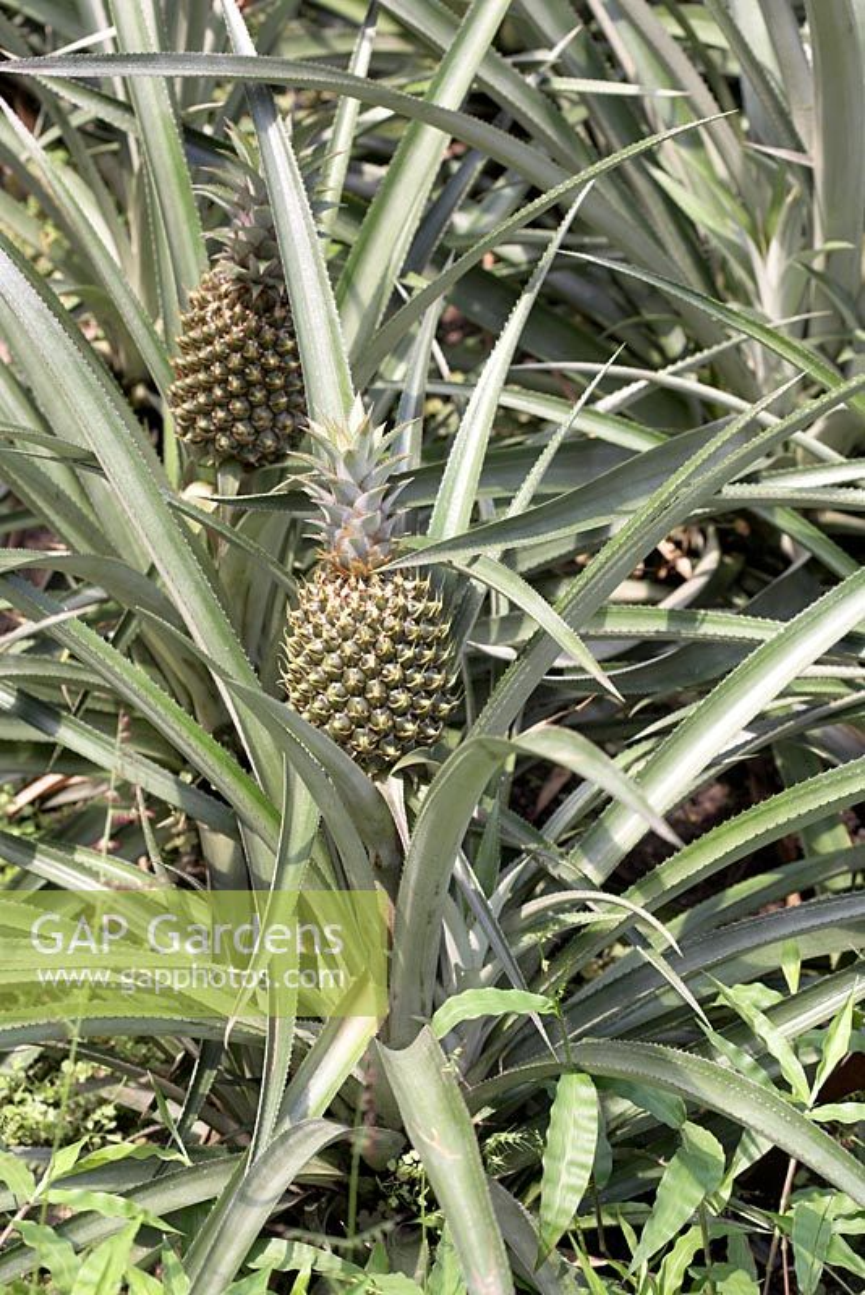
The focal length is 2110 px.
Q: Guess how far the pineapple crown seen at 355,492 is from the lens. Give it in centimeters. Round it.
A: 138
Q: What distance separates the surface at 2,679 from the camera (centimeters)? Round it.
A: 160
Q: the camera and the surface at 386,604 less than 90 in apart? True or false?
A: true
